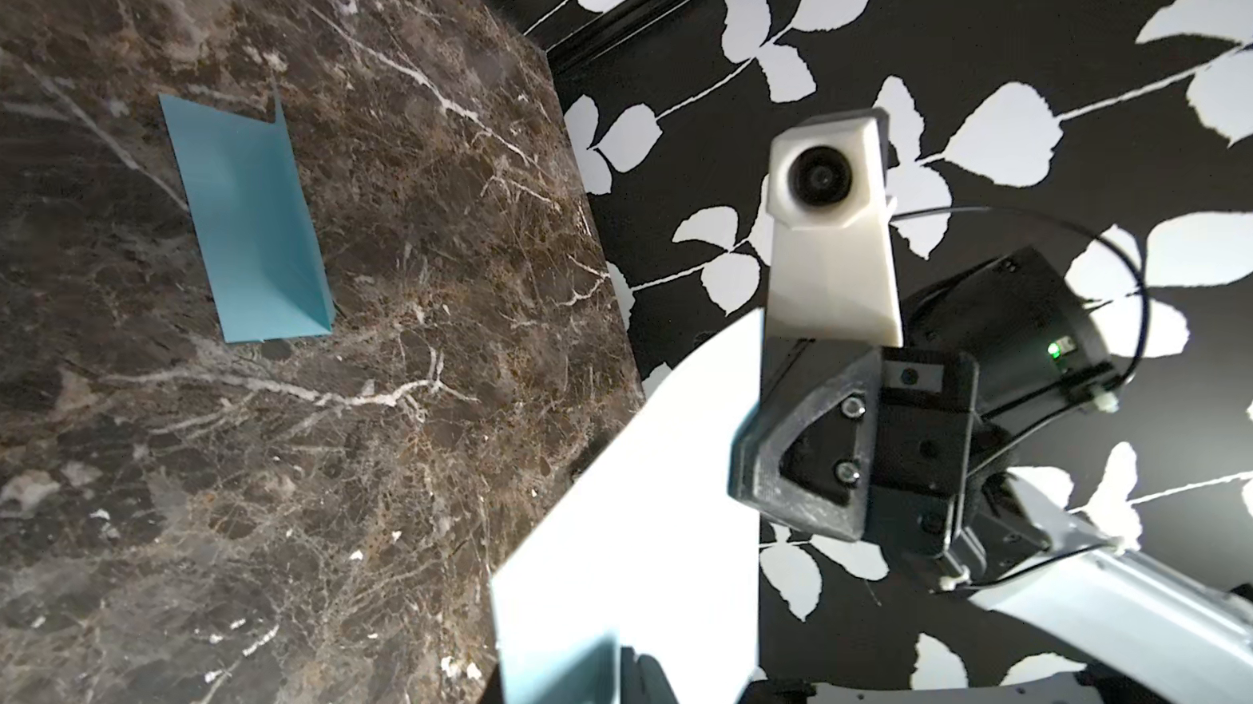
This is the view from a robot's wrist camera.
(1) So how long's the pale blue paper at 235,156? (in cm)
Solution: It comes to about 12 cm.
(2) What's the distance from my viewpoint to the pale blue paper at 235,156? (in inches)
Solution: The pale blue paper at 235,156 sits about 11 in away.
